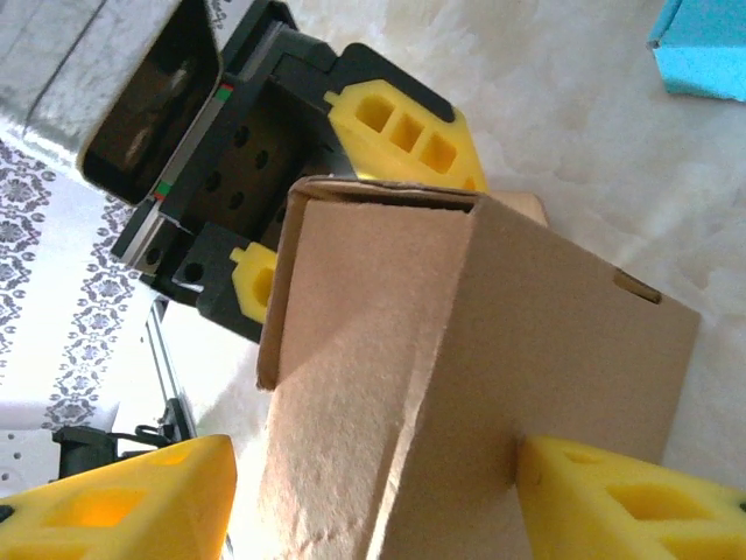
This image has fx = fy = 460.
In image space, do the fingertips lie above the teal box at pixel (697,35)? No.
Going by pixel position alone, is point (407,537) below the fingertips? Yes.
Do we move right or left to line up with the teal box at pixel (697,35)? The side of the gripper that the teal box at pixel (697,35) is on is the right.
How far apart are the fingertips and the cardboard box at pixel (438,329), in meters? The gap between the jaw tips and the cardboard box at pixel (438,329) is about 0.038 m.
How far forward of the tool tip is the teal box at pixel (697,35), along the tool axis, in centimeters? Measured along the approach axis, the fingertips are short of the teal box at pixel (697,35) by 11.5 cm.
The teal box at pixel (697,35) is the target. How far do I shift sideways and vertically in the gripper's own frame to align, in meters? To center the teal box at pixel (697,35) on the tool axis, the gripper moves 0.115 m right and 0.082 m up.
